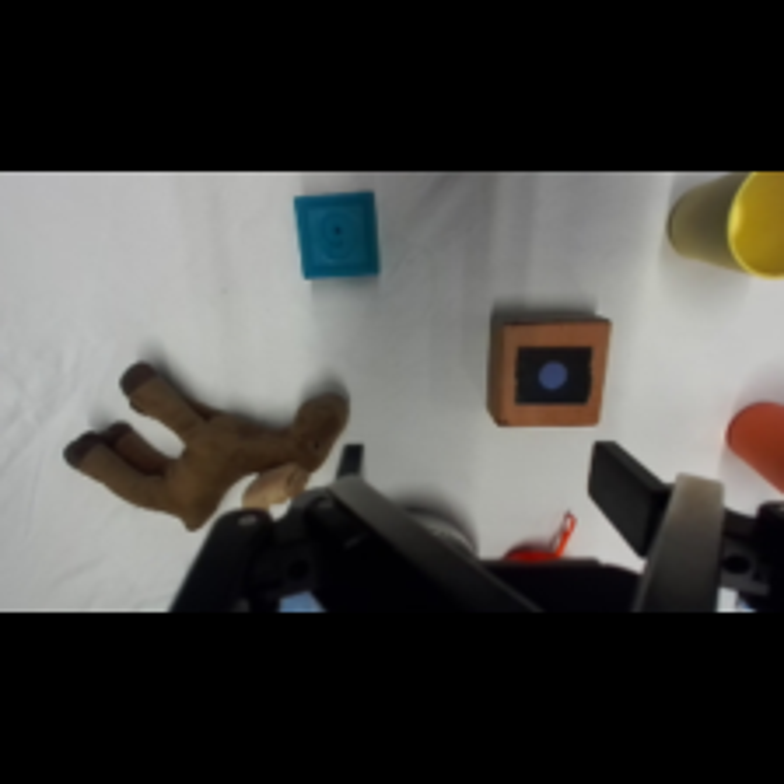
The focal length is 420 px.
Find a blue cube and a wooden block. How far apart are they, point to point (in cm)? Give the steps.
Blue cube: at (337, 236), depth ≈ 30.1 cm
Wooden block: at (544, 372), depth ≈ 34.2 cm
Offset in the image plane ≈ 18.7 cm
Depth offset = 34.2 - 30.1 = 4.1 cm
Straight-line distance = √(offset in the image plane² + depth offset²) = √(18.7² + 4.1²) = 19.1 cm
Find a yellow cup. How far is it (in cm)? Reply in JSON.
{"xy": [708, 232], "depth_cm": 29.2}
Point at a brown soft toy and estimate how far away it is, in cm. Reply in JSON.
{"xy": [222, 449], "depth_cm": 34.9}
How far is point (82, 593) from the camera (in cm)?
44.9
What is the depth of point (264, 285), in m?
0.357
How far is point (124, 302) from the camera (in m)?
0.361
